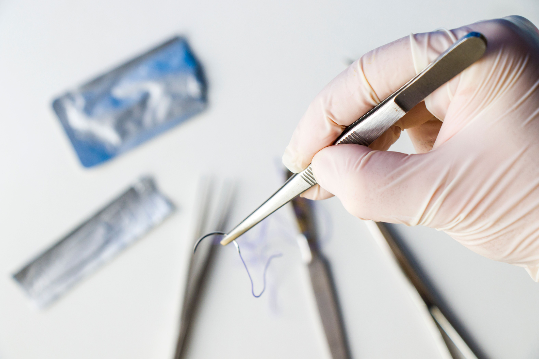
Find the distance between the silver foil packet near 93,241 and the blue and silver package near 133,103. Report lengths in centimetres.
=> I get 7.0 cm.
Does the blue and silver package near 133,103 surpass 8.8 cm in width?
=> no
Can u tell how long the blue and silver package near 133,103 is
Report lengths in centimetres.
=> Somewhere around 7.4 cm.
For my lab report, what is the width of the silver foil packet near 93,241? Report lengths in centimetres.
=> Around 2.1 cm across.
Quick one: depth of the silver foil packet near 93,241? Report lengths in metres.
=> Roughly 0.164 m.
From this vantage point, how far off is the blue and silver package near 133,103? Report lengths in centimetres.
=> It's roughly 17.3 cm from the lens.
